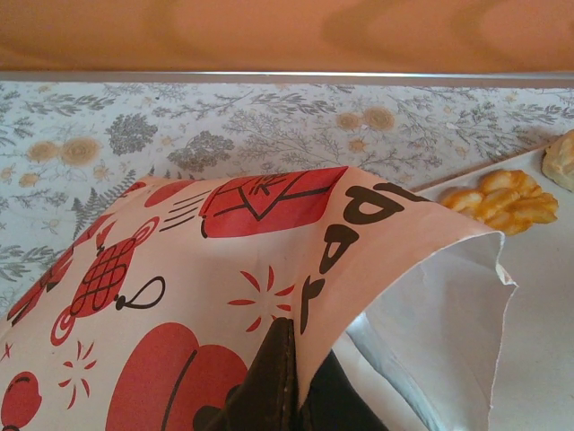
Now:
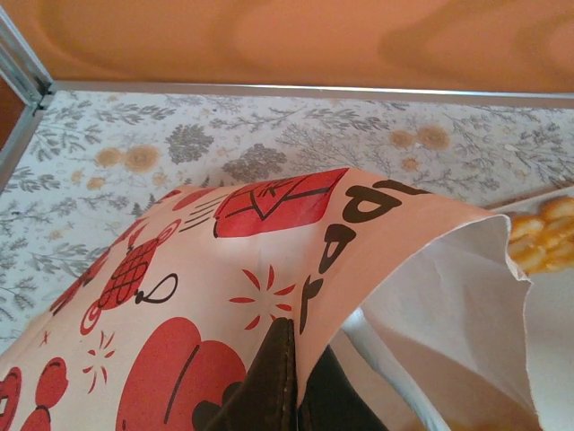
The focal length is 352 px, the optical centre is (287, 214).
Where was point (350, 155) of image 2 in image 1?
[298, 139]
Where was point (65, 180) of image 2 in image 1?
out of view
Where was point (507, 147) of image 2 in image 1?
[448, 126]
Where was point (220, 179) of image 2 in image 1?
[166, 169]
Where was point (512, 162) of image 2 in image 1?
[453, 139]
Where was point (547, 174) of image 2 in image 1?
[485, 150]
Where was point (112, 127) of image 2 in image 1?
[45, 120]
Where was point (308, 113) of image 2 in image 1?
[254, 99]
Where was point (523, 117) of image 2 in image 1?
[462, 96]
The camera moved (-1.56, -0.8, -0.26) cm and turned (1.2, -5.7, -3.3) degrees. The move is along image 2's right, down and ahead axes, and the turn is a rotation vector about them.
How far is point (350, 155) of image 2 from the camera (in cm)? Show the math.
Match in image 1: (298, 139)
Lens distortion: small
With the camera's turn undone = (298, 139) rotated by (-1.2, 5.7, 3.3) degrees = (337, 148)
Parallax in x = 337 - 350 = -13 px
Pixels from centre = 337 - 287 = 50 px
Depth = (focal length * move right - pixels from centre * move ahead) / parallax = (352 * (-1.56) - 50 * (-0.26)) / (-13) = (-549.12 - (-13)) / (-13) = -536.12 / (-13) = 41.2 cm
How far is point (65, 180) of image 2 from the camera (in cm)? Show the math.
Match in image 1: out of view, so can't triangulate
Depth by eye ~ 40.4 cm
